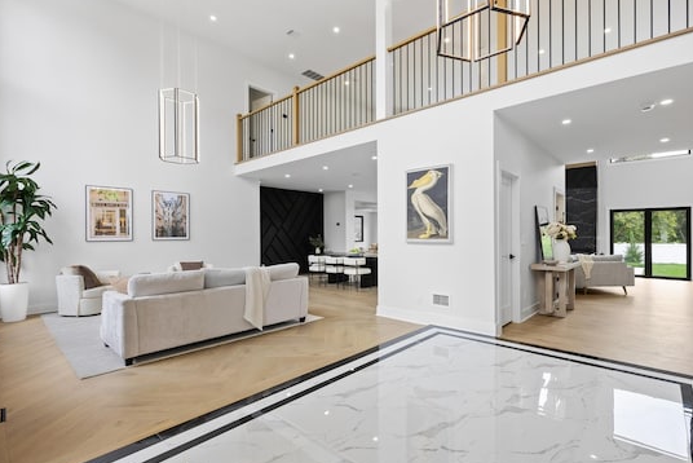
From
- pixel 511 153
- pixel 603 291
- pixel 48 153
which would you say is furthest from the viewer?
pixel 603 291

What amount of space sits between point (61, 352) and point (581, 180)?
12.1 m

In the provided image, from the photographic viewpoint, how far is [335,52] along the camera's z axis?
8.47 metres

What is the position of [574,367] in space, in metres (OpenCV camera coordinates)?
(2.02, 1.20, 3.16)

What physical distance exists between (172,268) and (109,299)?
299 cm

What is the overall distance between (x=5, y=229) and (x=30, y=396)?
3.40m

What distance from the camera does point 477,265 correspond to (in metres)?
4.33

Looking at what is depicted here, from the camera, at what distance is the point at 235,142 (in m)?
8.56

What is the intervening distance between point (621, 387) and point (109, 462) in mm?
3451

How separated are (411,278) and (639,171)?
8.60m

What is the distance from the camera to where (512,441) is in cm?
208

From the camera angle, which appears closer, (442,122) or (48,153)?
(442,122)

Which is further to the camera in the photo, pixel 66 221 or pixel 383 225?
pixel 66 221

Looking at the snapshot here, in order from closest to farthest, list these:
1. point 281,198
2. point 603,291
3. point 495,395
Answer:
point 495,395 < point 603,291 < point 281,198

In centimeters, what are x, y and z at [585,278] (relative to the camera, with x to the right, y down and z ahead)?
(463, 91, 692)

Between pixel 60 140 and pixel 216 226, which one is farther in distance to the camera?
pixel 216 226

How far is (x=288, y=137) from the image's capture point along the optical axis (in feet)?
28.9

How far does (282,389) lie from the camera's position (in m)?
2.89

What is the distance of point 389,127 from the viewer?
5.21m

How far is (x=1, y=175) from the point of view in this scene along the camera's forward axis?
17.3ft

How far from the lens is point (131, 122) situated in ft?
22.9

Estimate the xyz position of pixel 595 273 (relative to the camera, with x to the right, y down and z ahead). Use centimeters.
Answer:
(483, 81, 691)

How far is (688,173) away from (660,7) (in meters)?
4.64
